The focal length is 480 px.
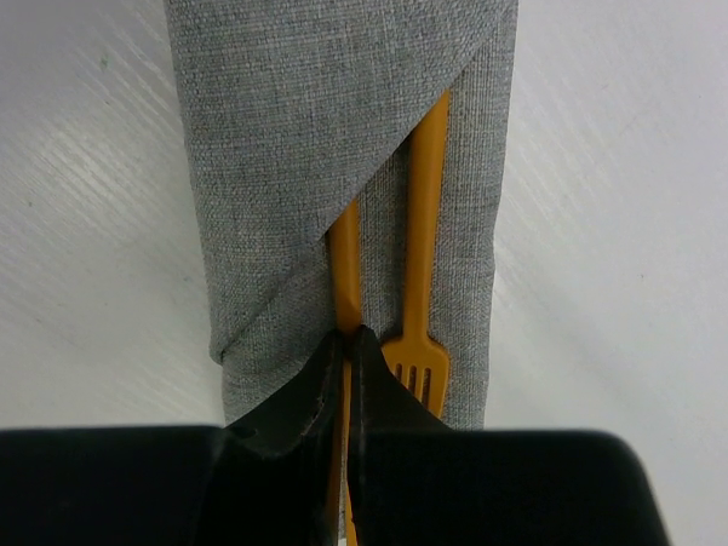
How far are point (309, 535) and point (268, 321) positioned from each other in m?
0.083

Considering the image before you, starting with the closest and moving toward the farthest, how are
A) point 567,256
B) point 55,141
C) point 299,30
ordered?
1. point 299,30
2. point 55,141
3. point 567,256

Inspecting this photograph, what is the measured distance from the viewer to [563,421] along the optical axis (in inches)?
7.87

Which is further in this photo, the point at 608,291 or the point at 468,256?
the point at 608,291

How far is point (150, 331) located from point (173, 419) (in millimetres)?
36

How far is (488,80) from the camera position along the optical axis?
0.390 feet

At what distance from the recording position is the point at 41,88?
12.1 centimetres

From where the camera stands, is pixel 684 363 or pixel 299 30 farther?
pixel 684 363

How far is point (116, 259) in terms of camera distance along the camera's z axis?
0.465 ft

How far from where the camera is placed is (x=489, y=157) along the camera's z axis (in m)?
0.128

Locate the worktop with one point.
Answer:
[620,225]

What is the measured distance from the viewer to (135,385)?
159 mm

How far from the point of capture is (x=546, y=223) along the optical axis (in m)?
0.161

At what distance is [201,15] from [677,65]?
0.140 meters

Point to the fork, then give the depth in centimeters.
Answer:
(425, 251), 13.2 centimeters

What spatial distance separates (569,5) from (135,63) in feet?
0.393

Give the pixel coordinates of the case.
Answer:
(343, 165)

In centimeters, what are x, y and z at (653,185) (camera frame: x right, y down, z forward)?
(9.9, -3.0, 16.2)

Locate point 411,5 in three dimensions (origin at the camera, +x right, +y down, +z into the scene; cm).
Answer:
(1.0, -5.8, 10.3)

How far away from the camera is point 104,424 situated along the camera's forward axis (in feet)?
0.536
